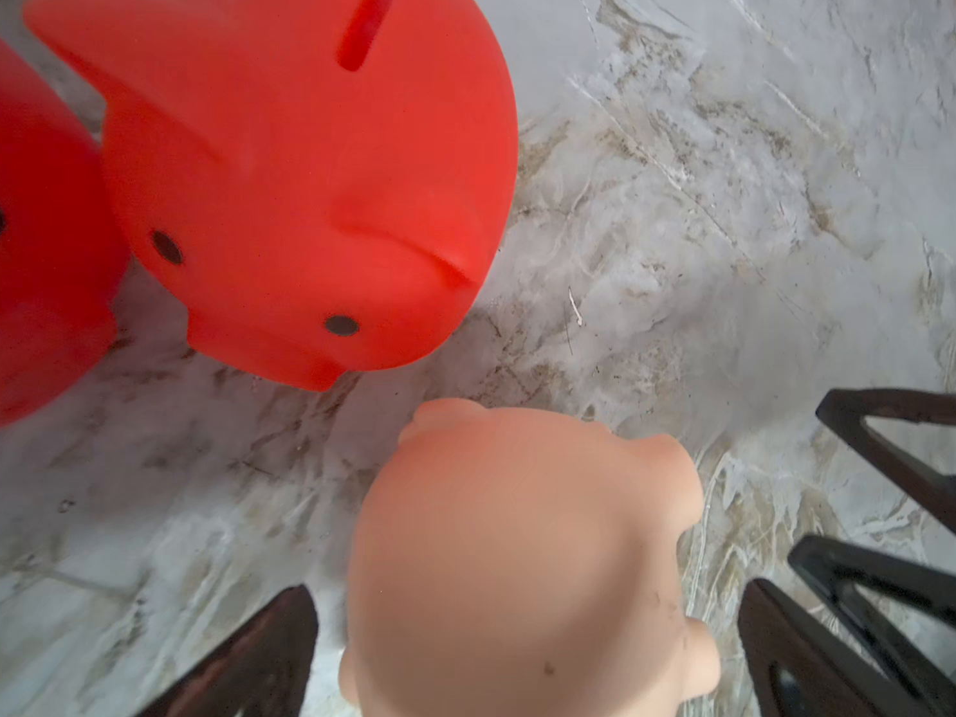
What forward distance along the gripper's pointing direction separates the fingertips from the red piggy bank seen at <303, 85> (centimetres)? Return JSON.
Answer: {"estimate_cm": 3.7}
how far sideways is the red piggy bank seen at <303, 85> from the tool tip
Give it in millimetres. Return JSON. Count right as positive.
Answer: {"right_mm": -45}
